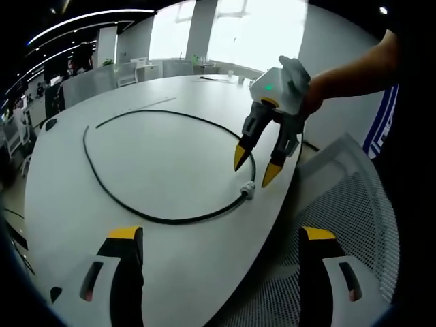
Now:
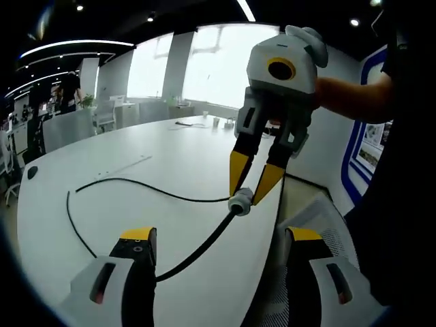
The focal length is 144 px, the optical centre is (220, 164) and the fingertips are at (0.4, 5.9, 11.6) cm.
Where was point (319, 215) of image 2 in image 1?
[343, 152]
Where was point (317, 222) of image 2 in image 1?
[342, 159]
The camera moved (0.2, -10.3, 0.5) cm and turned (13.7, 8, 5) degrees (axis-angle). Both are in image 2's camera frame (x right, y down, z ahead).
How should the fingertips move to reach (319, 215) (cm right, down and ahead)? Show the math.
In image 1: (343, 152)
Lens distortion: too large to triangulate
Estimated depth ≈ 25.8 cm
Right of the camera ≈ 22.5 cm
Down from the camera ≈ 11.6 cm
From the fingertips = (right, down, depth) - fingertips = (22.5, 11.6, 25.8) - (0.4, 5.9, 11.6) = (22.1, 5.7, 14.2) cm
Is that point where the fingertips would close? no
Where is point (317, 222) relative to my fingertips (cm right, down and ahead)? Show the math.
In image 1: (342, 159)
Lens distortion: too large to triangulate
Estimated depth ≈ 25.3 cm
Right of the camera ≈ 21.8 cm
Down from the camera ≈ 13.0 cm
From the fingertips = (right, down, depth) - fingertips = (21.8, 13.0, 25.3) - (0.4, 5.9, 11.6) = (21.4, 7.1, 13.7) cm
Is that point where the fingertips would close? no
